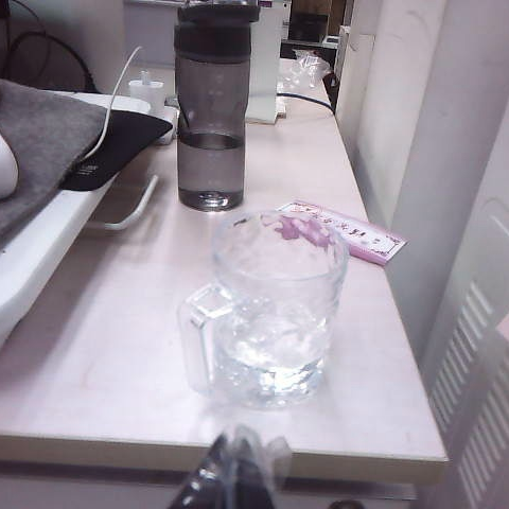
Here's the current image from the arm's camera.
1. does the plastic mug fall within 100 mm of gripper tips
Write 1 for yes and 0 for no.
0
